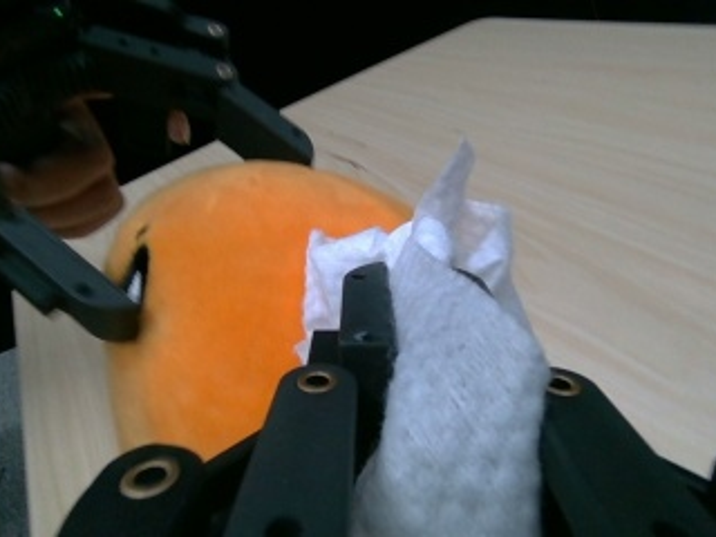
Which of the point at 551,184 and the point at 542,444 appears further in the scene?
the point at 551,184

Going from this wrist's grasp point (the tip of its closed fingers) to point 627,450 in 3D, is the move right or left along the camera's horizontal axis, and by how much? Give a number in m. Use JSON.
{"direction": "right", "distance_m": 0.023}

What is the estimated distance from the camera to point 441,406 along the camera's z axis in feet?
0.211

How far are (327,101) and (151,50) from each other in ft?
1.230

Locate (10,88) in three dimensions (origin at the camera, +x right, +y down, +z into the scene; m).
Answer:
(-0.109, -0.056, 0.151)

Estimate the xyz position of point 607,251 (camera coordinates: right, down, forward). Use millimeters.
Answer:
(124, -8, 241)

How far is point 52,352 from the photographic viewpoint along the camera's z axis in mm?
291

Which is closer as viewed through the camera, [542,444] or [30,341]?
[542,444]

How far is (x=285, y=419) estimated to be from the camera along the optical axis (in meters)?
0.061

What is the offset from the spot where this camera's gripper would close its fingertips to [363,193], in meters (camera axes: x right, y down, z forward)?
(-0.008, -0.027, 0.020)

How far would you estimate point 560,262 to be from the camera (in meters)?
0.244

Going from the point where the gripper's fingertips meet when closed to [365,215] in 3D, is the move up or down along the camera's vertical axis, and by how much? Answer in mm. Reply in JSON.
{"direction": "up", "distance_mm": 20}

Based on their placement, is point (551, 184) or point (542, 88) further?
point (542, 88)

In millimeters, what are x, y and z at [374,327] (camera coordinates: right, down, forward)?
(3, 9, 76)

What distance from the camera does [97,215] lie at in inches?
7.62

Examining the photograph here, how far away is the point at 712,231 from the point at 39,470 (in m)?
0.337

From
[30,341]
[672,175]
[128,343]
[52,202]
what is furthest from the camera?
[30,341]

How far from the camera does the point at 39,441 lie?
23.6 cm

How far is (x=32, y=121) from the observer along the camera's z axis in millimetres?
163

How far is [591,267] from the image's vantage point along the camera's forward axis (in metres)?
0.236

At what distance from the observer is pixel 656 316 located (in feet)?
0.669

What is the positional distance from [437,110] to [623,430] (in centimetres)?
40.7

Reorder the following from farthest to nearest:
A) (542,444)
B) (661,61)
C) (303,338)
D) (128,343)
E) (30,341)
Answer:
(661,61) → (30,341) → (128,343) → (303,338) → (542,444)

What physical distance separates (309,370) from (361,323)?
1.1 cm

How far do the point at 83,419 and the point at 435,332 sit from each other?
0.231m

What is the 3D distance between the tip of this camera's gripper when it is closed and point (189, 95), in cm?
10.9
